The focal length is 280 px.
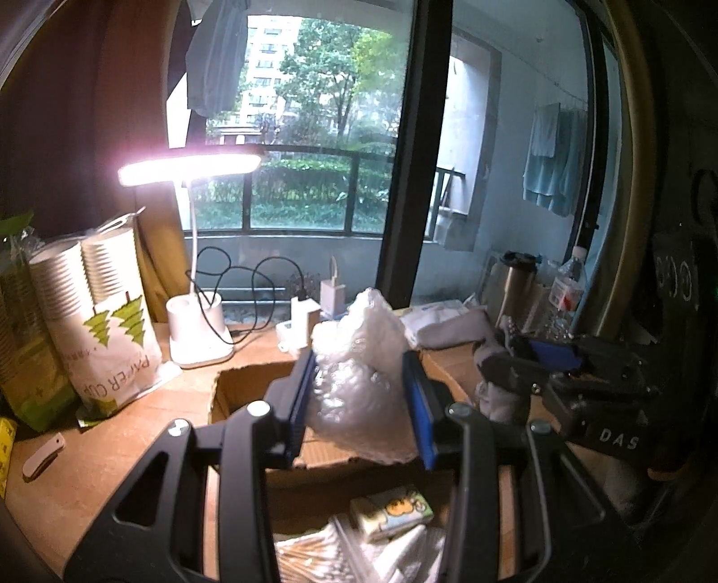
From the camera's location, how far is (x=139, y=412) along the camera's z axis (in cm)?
23.9

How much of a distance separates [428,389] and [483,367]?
8.0 cm

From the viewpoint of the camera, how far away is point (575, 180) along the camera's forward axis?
1.235m

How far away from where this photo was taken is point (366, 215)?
0.602 metres

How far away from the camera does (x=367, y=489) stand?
0.225 meters

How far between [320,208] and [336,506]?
0.529 meters

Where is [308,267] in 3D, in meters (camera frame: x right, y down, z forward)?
(-0.108, -0.048, 0.614)

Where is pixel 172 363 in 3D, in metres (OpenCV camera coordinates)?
(-0.275, 0.110, 0.333)

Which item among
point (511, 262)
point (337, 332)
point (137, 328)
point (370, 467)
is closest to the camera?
point (337, 332)

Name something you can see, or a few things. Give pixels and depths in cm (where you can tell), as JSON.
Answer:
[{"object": "small packet", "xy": [391, 511], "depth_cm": 18.1}, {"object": "lit desk lamp", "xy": [198, 323], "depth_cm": 36.1}, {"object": "open cardboard box", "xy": [238, 390], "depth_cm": 28.2}, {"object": "paper-cup bag", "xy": [103, 323]}]

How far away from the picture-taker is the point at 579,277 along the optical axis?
0.393 m

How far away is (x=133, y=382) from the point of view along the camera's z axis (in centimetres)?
24.5

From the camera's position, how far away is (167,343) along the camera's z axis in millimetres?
366

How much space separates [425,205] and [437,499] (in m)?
0.536

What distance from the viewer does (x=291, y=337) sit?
41.6cm

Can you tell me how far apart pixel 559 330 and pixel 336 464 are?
1.594 ft

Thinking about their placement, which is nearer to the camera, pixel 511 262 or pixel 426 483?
pixel 426 483

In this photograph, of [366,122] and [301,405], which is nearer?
[301,405]
